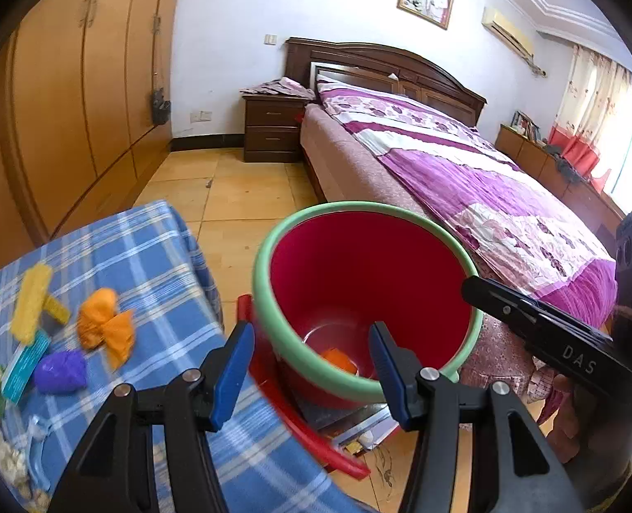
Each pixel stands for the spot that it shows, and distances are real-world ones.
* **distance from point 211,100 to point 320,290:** 196.3 cm
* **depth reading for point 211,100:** 161.3 cm
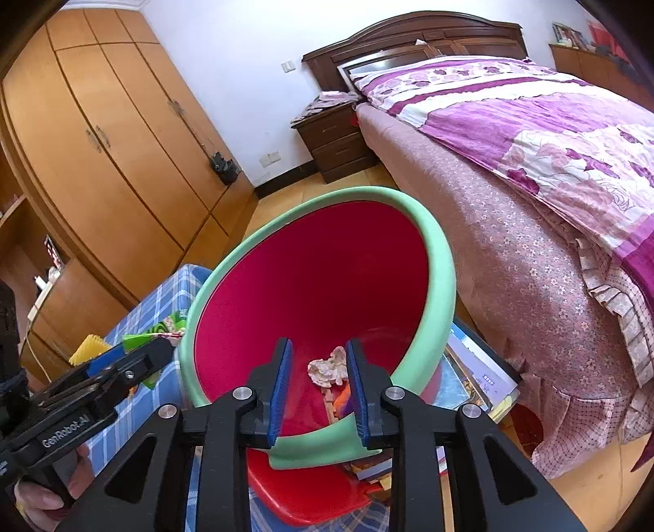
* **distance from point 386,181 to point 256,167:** 118.8 cm
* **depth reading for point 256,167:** 201.7 cm
